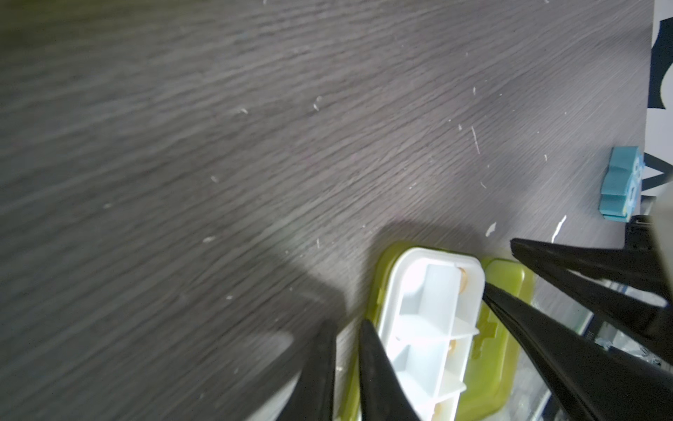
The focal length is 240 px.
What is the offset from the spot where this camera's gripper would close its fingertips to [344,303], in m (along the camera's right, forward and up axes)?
(0.001, 0.004, 0.011)

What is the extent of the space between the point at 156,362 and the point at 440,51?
0.149m

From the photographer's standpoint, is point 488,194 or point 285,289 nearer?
point 285,289

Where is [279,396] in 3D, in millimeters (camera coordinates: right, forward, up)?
(-24, 88, -68)

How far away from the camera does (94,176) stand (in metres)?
0.055

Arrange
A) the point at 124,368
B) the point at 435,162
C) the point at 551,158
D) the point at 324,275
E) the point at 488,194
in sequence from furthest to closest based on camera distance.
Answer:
the point at 551,158
the point at 488,194
the point at 435,162
the point at 324,275
the point at 124,368

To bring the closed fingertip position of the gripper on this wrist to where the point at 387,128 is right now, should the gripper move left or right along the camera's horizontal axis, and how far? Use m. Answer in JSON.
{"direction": "right", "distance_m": 0.019}

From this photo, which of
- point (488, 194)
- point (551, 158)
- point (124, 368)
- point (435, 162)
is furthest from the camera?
point (551, 158)

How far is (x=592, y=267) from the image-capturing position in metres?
0.113

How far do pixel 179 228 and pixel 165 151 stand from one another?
0.78 inches

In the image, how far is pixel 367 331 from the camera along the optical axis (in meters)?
0.086

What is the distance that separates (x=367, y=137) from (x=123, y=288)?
0.086 meters

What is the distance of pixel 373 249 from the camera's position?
10.2 centimetres

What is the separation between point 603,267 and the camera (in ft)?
0.361

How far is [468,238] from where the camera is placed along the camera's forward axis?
0.446ft

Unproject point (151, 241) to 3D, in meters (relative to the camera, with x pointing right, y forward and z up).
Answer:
(-0.051, 0.063, -0.009)

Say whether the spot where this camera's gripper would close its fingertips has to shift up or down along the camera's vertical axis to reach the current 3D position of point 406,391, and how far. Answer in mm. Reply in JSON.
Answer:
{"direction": "down", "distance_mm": 28}

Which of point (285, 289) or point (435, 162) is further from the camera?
point (435, 162)

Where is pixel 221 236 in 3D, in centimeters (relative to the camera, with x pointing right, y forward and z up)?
(-3.7, 7.1, -0.9)

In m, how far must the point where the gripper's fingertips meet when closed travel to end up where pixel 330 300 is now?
0.015

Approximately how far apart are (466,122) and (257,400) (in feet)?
0.477

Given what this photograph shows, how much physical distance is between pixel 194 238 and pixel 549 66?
226 mm

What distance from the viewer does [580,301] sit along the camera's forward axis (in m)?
0.125

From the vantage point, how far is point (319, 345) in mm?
80

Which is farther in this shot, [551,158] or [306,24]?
[551,158]

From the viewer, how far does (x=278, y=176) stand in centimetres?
7.7

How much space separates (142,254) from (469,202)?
14.3 centimetres
